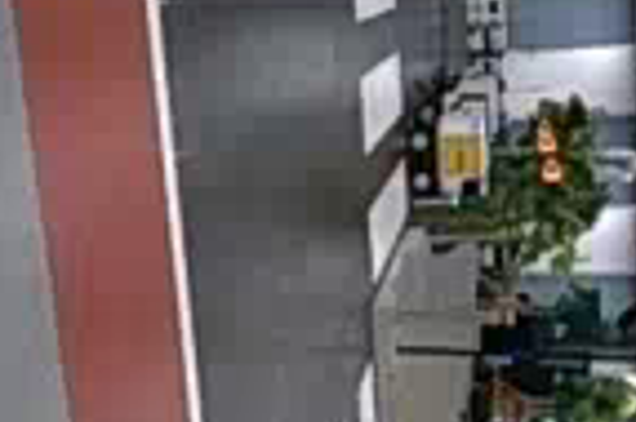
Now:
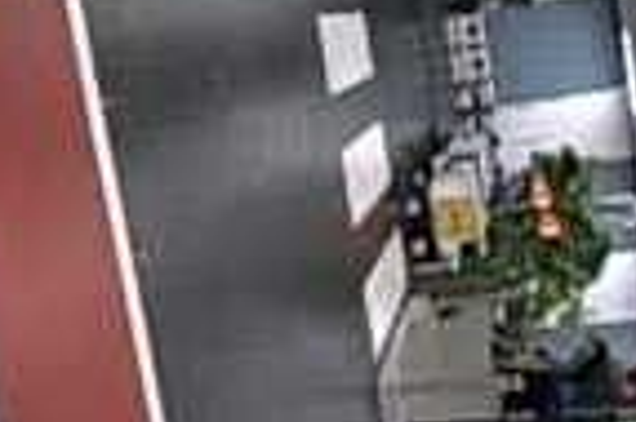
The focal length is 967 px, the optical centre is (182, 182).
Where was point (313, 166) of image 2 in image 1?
[334, 90]
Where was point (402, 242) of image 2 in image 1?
[406, 175]
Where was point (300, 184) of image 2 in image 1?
[321, 106]
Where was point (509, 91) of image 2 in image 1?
[520, 37]
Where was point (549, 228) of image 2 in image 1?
[552, 173]
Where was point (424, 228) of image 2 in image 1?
[428, 164]
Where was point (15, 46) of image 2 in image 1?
out of view
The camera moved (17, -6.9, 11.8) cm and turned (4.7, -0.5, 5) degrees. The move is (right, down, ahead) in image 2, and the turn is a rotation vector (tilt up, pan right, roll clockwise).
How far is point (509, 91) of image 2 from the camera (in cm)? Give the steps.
Match in image 1: (520, 37)
Lens distortion: small
Corrected for the turn = (520, 37) rotated by (-4.7, 0.5, -5) degrees = (516, 88)
Parallax in x = 516 - 509 = 7 px, too small to triangulate
Depth: about 1429.7 cm
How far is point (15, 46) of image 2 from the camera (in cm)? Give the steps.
Match in image 1: out of view, so can't triangulate
Depth: about 259.9 cm
